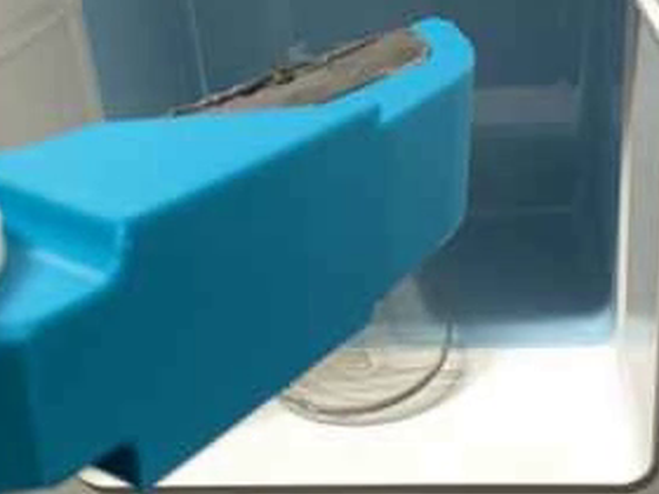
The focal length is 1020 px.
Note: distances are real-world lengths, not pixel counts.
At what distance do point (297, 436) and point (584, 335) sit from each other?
13.3 cm

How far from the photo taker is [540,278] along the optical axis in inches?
19.09

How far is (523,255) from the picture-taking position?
1.660 feet

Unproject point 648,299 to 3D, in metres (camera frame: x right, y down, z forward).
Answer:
(0.110, 0.018, 0.348)

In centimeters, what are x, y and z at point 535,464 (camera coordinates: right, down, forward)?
(7.6, 8.0, 37.6)

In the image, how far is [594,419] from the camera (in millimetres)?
392

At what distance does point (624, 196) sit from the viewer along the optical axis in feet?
1.272

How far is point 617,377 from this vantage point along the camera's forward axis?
1.345 ft

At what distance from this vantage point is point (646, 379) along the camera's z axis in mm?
356

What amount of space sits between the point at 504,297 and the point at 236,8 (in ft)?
0.616

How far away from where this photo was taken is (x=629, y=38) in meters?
0.358

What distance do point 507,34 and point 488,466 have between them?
0.712 ft

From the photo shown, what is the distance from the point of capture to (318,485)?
1.252 feet

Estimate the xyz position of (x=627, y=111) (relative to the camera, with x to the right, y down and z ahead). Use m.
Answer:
(0.110, -0.050, 0.371)

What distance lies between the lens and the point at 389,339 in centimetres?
45.8

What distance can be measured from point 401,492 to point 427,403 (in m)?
0.049
